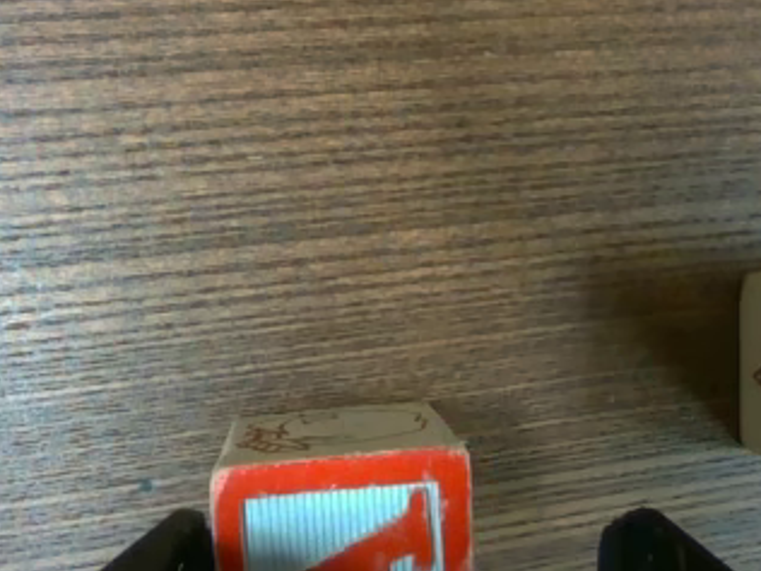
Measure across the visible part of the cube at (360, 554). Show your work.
Actual size: about 2.8 cm
Opposite edges: (217, 562), (469, 549)
Size in the image = sqrt((469 - 217)^2 + (562 - 549)^2) = 252 px
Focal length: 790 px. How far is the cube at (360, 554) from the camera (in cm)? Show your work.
Depth = focal length * actual size / size in the image = 790 * 2.8 / 252 = 8.8 cm
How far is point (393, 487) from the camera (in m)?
0.088
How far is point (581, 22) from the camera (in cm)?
12.6
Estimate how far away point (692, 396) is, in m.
0.129
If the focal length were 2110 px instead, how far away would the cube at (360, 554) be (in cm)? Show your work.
Depth = focal length * actual size / size in the image = 2110 * 2.8 / 252 = 23.4 cm
